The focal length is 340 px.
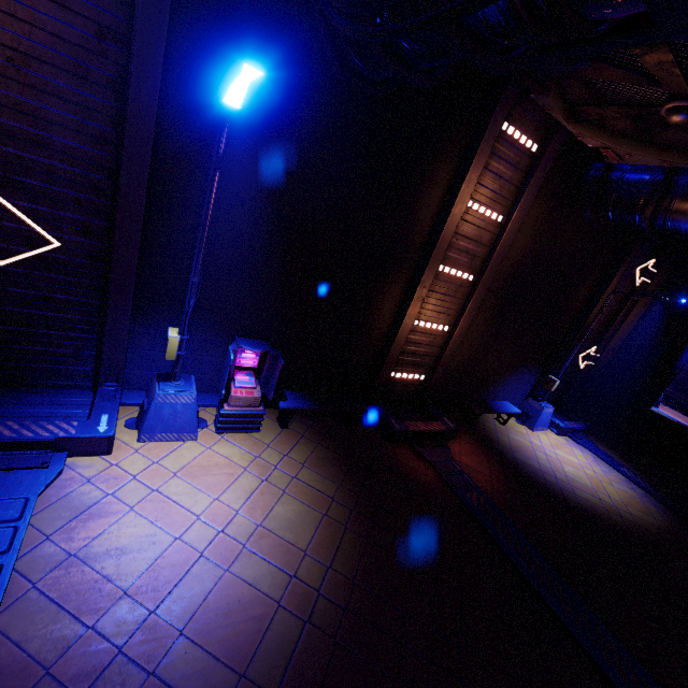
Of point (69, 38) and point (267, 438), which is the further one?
point (267, 438)

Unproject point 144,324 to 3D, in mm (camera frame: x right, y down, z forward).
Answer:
(-4058, -405, 7000)

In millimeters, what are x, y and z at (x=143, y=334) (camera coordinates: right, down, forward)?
(-4132, -188, 7090)

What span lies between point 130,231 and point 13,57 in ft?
7.89

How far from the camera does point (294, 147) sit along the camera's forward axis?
662 cm

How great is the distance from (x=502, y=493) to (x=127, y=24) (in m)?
11.8

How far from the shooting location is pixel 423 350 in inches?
414

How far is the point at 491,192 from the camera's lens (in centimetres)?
884

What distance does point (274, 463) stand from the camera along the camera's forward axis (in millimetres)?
7145

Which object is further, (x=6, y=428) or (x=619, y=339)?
(x=619, y=339)

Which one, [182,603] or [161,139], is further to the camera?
[161,139]

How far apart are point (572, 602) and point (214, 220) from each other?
9.92m

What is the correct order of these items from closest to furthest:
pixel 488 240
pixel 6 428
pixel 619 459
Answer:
pixel 6 428 < pixel 488 240 < pixel 619 459

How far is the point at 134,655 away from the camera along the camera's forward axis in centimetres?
384

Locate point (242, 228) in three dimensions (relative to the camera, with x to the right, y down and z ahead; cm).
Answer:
(-204, -232, 691)

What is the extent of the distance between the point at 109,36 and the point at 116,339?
4.67 metres

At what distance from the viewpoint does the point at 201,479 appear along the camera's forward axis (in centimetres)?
619

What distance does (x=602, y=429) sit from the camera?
16.2 metres

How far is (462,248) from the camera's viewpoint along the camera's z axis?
30.5ft

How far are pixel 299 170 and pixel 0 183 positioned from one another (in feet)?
15.3

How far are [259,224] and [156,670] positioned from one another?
22.5 ft

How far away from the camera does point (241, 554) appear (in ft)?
17.2

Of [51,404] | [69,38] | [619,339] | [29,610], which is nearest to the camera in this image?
[29,610]
